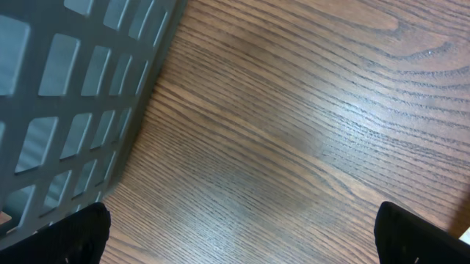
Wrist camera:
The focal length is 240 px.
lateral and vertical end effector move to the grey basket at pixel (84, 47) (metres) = left by 0.078, up by 0.058
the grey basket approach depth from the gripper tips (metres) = 0.058
